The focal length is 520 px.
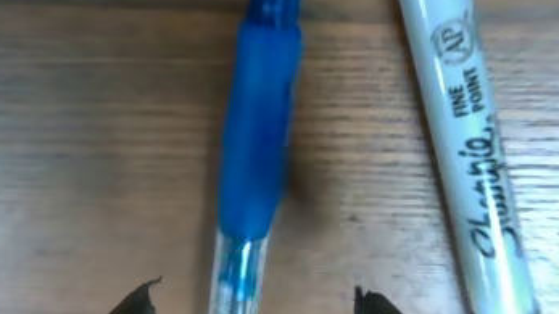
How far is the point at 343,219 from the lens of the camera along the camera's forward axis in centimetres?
11.3

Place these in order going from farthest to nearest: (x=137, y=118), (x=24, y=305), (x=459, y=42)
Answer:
(x=24, y=305)
(x=137, y=118)
(x=459, y=42)

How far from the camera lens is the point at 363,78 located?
0.099 meters

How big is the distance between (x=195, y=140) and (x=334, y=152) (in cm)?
2.8

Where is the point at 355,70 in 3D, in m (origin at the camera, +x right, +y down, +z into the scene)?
(0.014, -0.016, 0.098)

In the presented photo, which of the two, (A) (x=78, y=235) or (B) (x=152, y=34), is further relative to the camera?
(A) (x=78, y=235)

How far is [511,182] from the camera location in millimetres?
107

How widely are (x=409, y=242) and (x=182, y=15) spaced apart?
66 mm

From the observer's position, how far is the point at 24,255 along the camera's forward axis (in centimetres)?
12.1

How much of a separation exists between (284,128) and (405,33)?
0.091 ft

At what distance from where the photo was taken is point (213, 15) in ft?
0.311

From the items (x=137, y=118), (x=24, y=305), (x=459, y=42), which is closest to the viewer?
(x=459, y=42)

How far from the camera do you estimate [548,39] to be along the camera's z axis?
0.094m

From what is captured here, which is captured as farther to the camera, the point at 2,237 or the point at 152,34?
the point at 2,237

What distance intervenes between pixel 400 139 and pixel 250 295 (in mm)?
44

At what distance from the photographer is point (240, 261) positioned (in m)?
0.105

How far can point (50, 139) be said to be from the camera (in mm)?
108

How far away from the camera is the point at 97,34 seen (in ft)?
0.319

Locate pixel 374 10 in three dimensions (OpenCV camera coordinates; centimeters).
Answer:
(1.7, -2.6, 9.3)

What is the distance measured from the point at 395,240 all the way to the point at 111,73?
6.8cm

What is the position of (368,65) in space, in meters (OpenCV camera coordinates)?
(0.016, -0.017, 0.098)

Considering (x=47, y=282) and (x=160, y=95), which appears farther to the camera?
(x=47, y=282)

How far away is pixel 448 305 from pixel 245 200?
2.18 inches
